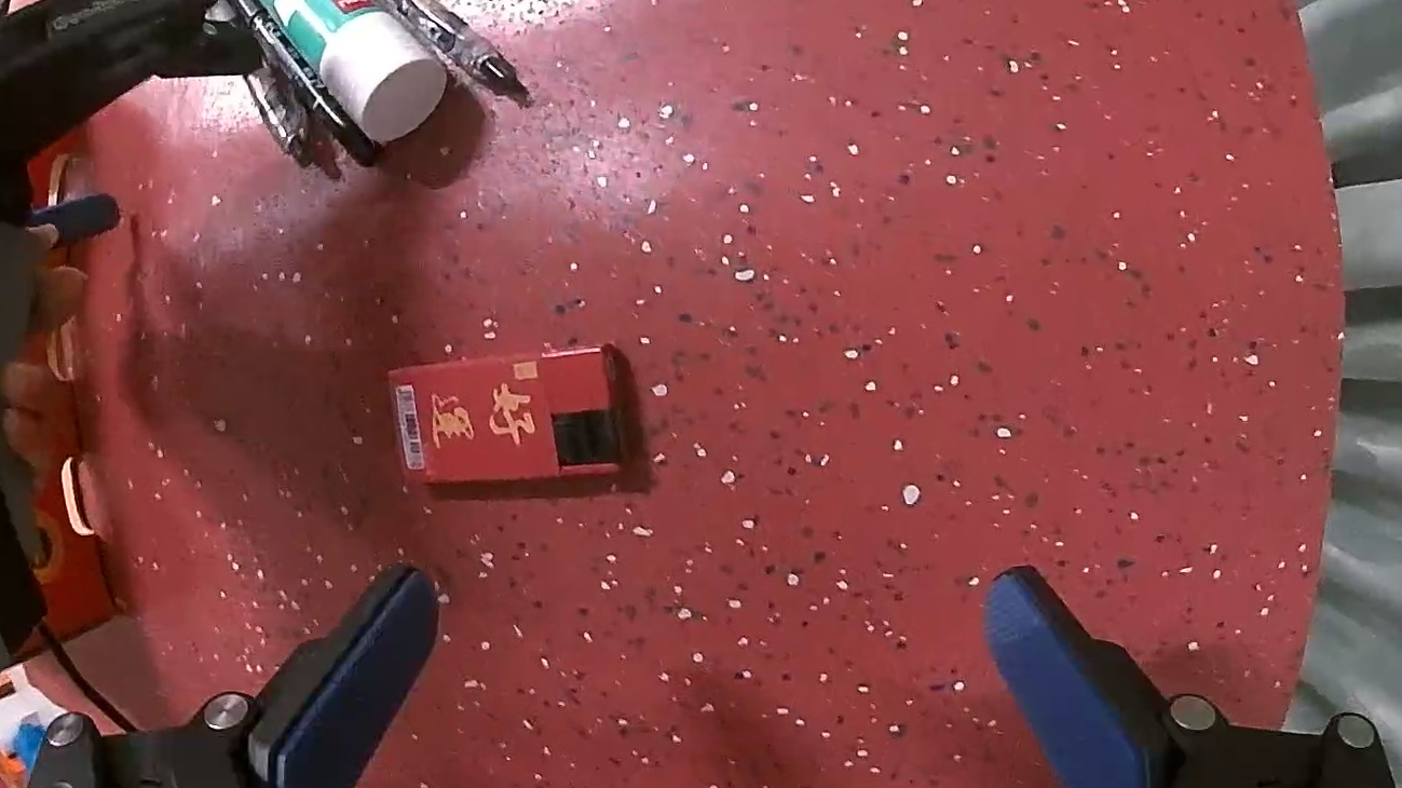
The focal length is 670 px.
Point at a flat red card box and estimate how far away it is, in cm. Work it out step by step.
Pixel: (509, 425)
Edges: (507, 358), (520, 482)
Span in the image = √((520 − 507)² + (482 − 358)²) = 125 px
Actual span ≈ 3.4 cm
Depth = focal length × actual span / span in the image = 670 × 3.4 / 125 = 18.2 cm
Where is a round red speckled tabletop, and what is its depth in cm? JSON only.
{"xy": [919, 126], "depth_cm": 16.4}
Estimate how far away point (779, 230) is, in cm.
17.2
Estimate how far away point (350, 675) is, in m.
0.075
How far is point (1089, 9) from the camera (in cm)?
15.2
